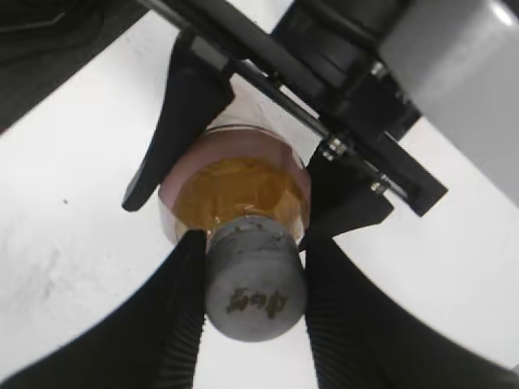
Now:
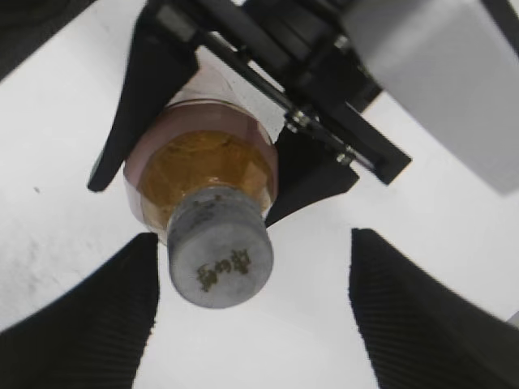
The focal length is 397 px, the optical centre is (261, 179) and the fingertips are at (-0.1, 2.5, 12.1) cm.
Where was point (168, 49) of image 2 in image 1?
[202, 78]
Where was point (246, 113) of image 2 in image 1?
[281, 139]
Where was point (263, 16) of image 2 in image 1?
[296, 45]
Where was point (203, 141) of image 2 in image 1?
[239, 167]
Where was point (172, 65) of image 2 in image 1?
[207, 93]
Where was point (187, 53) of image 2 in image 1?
[222, 81]
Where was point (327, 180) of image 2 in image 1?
[361, 208]
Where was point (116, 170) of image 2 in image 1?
[151, 191]
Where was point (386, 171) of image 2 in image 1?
[421, 201]
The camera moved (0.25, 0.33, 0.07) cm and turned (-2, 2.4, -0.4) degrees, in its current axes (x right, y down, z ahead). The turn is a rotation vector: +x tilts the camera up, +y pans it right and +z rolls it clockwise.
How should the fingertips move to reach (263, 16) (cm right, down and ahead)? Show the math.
Same point in image 1: (296, 45)
Lens distortion: small, but there's too little parallax to triangulate reliably
Estimated depth ≈ 12.9 cm
Right of the camera = (x - centre x) * depth / focal length = (263 - 261) * 12.9 / 397 = 0.1 cm
Down from the camera = (y - centre y) * depth / focal length = (16 - 179) * 12.9 / 397 = -5.3 cm
From the fingertips = (right, down, depth) - fingertips = (0.1, -5.3, 12.9) - (-0.1, 2.5, 12.1) = (0.2, -7.8, 0.8) cm
Between the fingers? no
